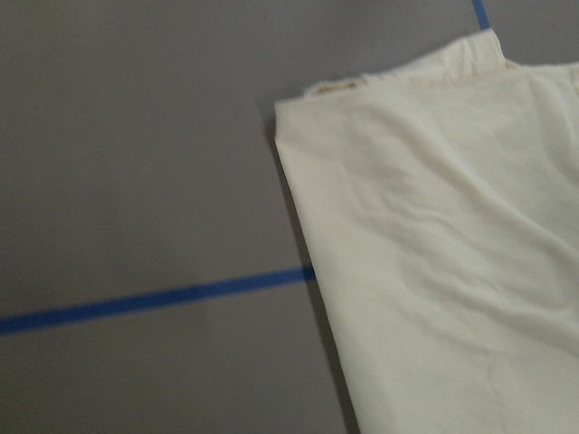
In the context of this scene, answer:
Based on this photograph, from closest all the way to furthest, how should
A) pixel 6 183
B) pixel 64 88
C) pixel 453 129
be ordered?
pixel 6 183 < pixel 64 88 < pixel 453 129

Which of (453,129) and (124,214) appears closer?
(124,214)

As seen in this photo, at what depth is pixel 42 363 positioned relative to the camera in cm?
24.3

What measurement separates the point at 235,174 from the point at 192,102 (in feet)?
0.201

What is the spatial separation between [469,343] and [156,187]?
0.240 metres

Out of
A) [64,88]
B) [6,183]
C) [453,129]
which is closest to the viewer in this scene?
[6,183]

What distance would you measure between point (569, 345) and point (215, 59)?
13.10 inches

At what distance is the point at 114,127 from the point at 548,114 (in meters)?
0.345

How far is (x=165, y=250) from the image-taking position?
27.0 centimetres

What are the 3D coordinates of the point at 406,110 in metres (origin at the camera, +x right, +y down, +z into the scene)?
(0.091, -0.085, 0.328)

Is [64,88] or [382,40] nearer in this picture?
[64,88]

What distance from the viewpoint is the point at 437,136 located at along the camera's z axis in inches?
12.92

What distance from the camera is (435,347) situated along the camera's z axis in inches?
11.37

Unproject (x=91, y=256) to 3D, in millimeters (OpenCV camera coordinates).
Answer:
(-123, 23, 261)

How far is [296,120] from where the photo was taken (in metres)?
0.308

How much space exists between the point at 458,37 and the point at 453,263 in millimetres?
195

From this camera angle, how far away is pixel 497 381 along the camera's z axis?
29.1 cm

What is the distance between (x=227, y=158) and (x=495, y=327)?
0.737 ft

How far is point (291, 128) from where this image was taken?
0.306 m

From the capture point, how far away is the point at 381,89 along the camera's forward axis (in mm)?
328

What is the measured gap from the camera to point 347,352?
277mm

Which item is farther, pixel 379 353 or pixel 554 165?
pixel 554 165

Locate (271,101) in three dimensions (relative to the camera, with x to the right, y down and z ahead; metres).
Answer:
(-0.013, -0.087, 0.309)
